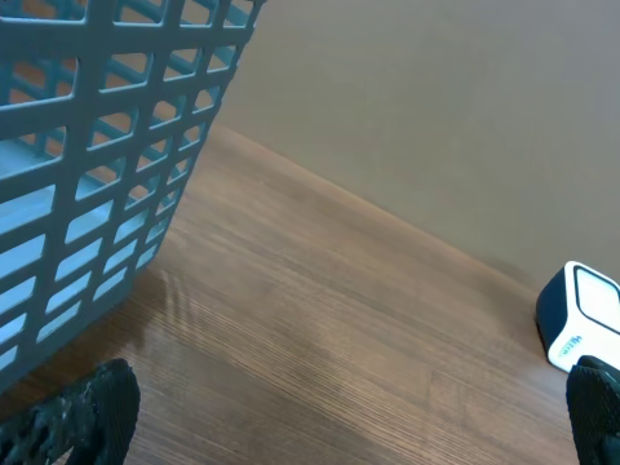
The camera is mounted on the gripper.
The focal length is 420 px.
- How far should the end effector advance along its axis to be level with the basket seen at (85, 82)?
- 6.5 cm ahead.
- Sideways distance, fingertips to the basket seen at (85, 82)?
- 8.3 cm to the left or so.
- In camera terms, does the TCP go up or down to point at the basket seen at (85, 82)?
- Direction: up.
